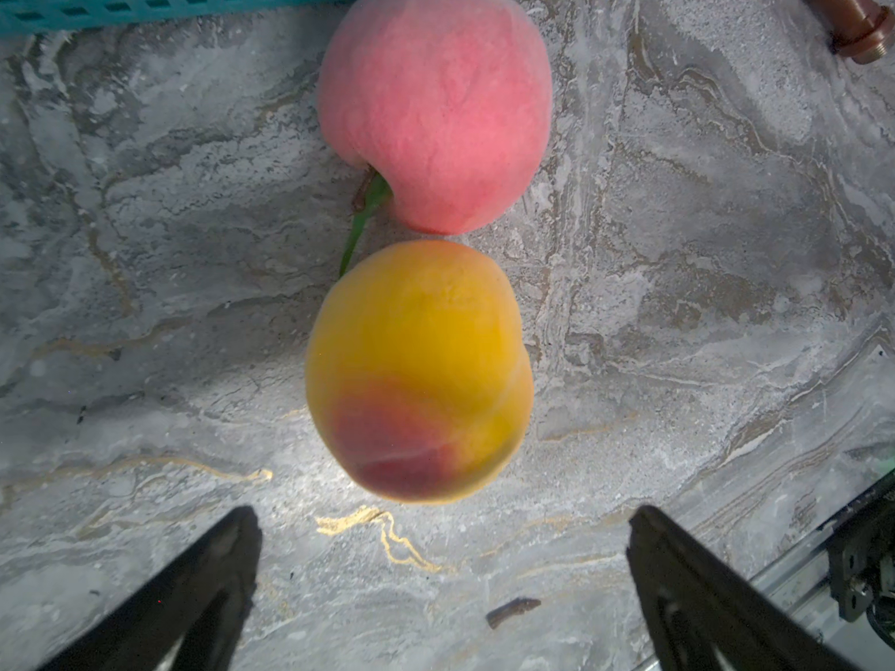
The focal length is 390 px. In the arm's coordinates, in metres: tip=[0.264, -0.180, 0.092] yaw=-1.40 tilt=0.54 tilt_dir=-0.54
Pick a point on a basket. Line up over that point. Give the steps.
Basket: pixel (4, 15)
Where the gripper would land: (425, 494)
Gap right in the picture ~ -0.106 m
Gap up in the picture ~ 0.126 m
Picture right, in the arm's axes = (cos(yaw), sin(yaw)) = (cos(-1.40), sin(-1.40)) = (0.170, -0.985)
Picture up, in the arm's axes = (-sin(yaw), cos(yaw)) = (0.985, 0.170)
Move = gap right * picture right + gap up * picture up = -0.106 * (0.170, -0.985) + 0.126 * (0.985, 0.170) = (0.106, 0.126) m
Target = tip + move = (0.264, -0.180) + (0.106, 0.126) = (0.370, -0.054) m
Length of the move = sqrt(0.106**2 + 0.126**2) = 0.165 m
Lined up already (within 0.02 m)? 0.165 >= 0.02, so no
